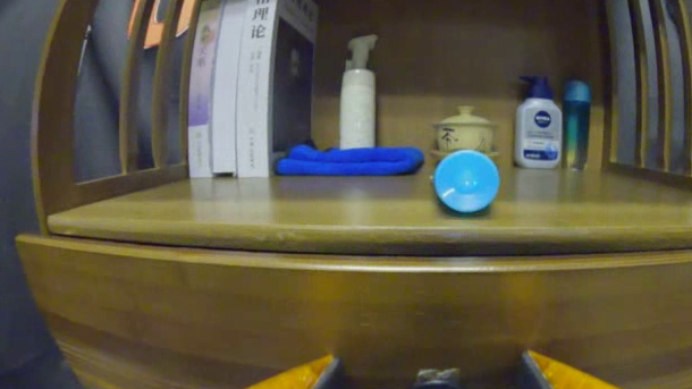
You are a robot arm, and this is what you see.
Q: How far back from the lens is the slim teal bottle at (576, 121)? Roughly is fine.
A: 42 cm.
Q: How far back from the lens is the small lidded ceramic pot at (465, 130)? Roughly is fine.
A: 40 cm.
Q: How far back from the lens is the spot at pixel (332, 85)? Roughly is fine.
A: 50 cm.
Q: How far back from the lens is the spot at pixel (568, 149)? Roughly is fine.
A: 43 cm.
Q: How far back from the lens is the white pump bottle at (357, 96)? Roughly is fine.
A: 45 cm.
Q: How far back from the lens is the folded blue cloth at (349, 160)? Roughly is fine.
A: 36 cm.
